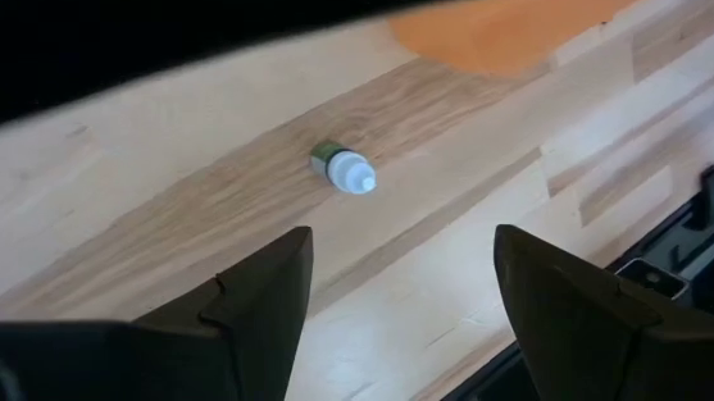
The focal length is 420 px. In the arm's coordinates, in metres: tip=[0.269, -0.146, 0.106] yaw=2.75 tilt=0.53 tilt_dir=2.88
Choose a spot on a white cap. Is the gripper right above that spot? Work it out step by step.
White cap: at (350, 172)
Going straight down, the gripper lands at: (275, 159)
Gap right in the picture ≈ 0.022 m
Gap up in the picture ≈ 0.000 m
Picture right, in the arm's axes = (cos(yaw), sin(yaw)) = (cos(2.75), sin(2.75)) = (-0.924, 0.382)
Picture up, in the arm's axes = (-sin(yaw), cos(yaw)) = (-0.382, -0.924)
Move = gap right · picture right + gap up · picture up = 0.022 · (-0.924, 0.382) + 0.000 · (-0.382, -0.924) = (-0.020, 0.008) m
Target = tip + move = (0.269, -0.146) + (-0.020, 0.008) = (0.249, -0.138) m
Length of the move = √((-0.020)² + 0.008²) = 0.022 m
Lined up (within 0.02 m)? 0.022 ≥ 0.02, so no
